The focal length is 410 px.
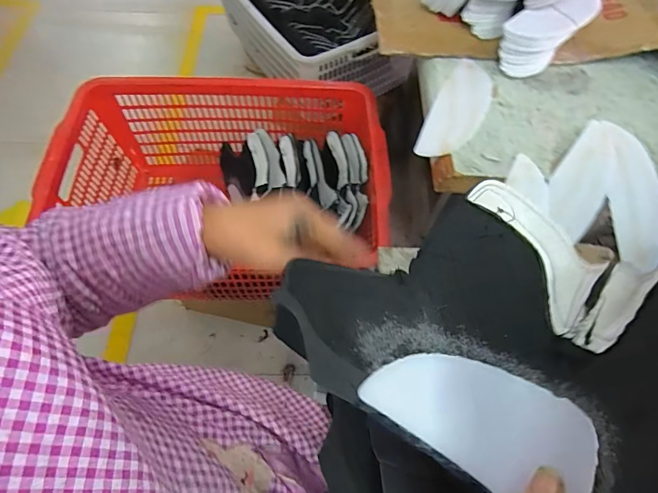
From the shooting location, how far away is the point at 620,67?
0.650m

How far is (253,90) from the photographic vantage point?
808 mm

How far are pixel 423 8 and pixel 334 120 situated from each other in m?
0.271

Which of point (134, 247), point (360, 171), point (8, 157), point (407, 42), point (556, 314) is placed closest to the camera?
point (556, 314)

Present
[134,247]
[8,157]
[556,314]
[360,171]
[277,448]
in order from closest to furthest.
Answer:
[556,314], [134,247], [277,448], [360,171], [8,157]

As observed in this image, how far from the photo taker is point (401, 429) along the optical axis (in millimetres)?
282

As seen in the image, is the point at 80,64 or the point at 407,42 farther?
the point at 80,64

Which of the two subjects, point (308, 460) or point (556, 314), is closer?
point (556, 314)

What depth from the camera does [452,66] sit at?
62.7 centimetres

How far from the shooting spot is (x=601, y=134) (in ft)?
1.789

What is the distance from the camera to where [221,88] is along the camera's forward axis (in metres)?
0.808

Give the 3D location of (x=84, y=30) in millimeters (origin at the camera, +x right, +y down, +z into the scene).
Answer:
(-1037, -918, 1721)

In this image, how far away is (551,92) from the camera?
618 millimetres

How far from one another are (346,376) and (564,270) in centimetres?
17.6

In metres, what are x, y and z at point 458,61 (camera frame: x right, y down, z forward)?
(0.201, -0.288, 0.631)

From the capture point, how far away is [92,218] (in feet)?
1.067

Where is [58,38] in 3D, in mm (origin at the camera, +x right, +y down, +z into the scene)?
(-1132, -870, 1698)

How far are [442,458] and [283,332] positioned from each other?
35.43 inches

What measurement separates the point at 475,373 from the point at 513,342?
0.033 meters

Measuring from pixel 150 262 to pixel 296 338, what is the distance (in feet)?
2.818

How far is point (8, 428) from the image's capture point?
0.586 ft

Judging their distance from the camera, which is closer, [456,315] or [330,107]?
[456,315]

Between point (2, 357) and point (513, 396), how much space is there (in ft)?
0.949
